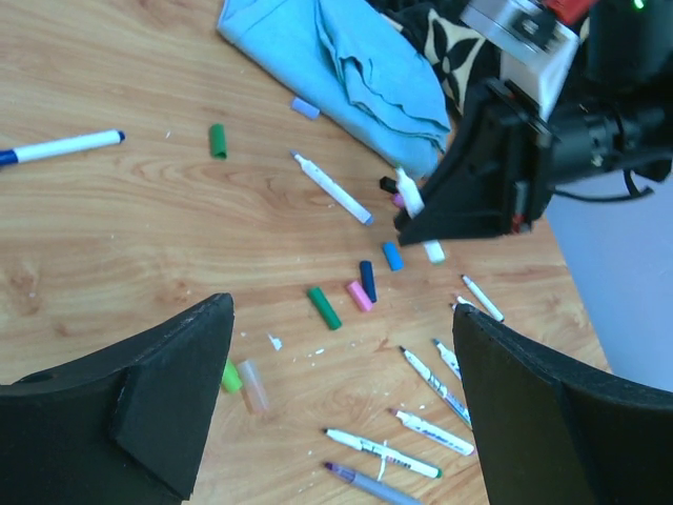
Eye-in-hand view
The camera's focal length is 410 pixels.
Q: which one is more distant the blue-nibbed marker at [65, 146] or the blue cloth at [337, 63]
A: The blue cloth is more distant.
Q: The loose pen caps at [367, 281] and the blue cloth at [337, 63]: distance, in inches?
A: The distance is about 9.7 in.
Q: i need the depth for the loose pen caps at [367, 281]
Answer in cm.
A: 40.3 cm, roughly.
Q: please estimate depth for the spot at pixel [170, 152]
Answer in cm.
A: 33.2 cm.
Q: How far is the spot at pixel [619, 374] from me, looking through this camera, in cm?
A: Depth: 74.3 cm.
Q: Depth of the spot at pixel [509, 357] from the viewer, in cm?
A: I'd say 9.7 cm.
